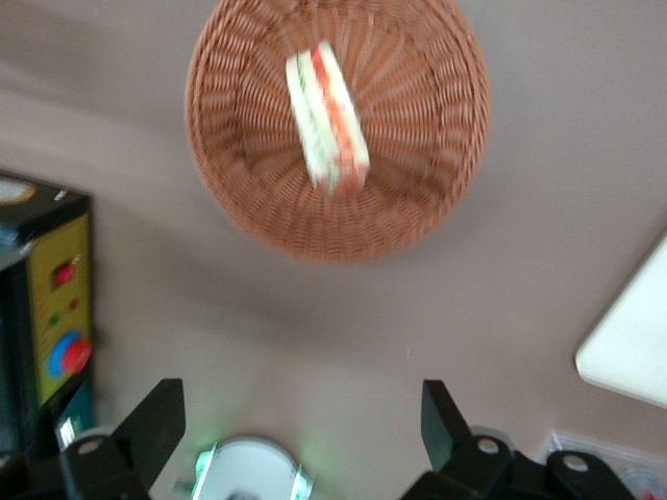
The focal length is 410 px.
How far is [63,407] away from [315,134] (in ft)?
1.68

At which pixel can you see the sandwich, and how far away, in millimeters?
[328,119], 346 millimeters

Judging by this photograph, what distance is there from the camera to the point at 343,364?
0.58m

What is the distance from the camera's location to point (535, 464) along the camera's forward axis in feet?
0.34

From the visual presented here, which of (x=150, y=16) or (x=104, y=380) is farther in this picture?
(x=104, y=380)

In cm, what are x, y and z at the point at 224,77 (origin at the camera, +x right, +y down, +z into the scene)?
(-11.2, -17.8, 40.3)

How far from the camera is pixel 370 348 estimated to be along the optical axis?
1.852 feet

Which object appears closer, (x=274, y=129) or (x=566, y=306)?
(x=274, y=129)

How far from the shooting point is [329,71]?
365 mm

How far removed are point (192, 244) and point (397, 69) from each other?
32.2 centimetres

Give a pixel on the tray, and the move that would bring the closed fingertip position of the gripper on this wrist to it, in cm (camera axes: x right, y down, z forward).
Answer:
(631, 349), offset (39.8, 7.1, 36.3)

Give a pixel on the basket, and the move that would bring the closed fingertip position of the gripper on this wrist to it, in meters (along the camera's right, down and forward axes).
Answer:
(417,199), offset (0.101, -0.114, 0.278)

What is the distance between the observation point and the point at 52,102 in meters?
0.46

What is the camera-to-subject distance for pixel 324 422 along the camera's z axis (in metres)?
0.63

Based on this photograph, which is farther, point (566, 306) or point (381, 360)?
point (381, 360)

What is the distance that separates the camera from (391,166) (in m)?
0.44

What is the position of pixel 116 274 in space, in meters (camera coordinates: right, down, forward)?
(-0.299, 0.026, 0.546)

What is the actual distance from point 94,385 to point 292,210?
1.482 feet

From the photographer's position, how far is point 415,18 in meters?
0.37

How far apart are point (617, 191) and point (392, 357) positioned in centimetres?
34.0
